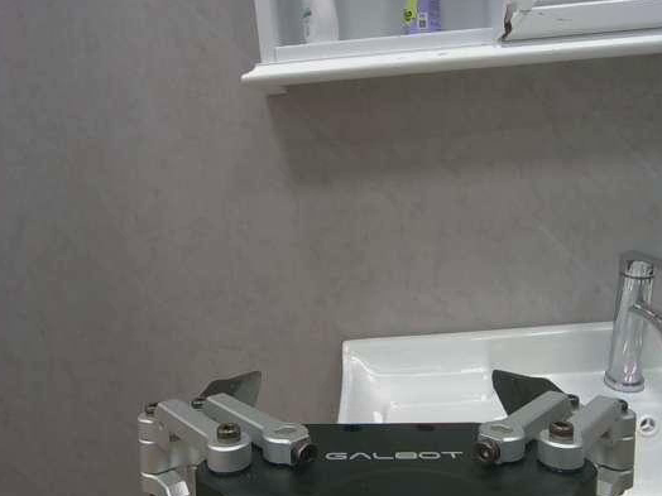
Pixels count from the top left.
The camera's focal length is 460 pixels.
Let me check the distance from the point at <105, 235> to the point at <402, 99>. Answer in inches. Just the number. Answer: 18.4
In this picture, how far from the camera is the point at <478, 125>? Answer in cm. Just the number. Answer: 61.0
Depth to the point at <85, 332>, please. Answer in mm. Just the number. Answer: 713
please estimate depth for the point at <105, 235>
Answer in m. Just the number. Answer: 0.674
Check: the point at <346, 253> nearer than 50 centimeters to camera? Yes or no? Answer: No.
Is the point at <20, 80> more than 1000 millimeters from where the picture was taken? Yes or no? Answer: No.
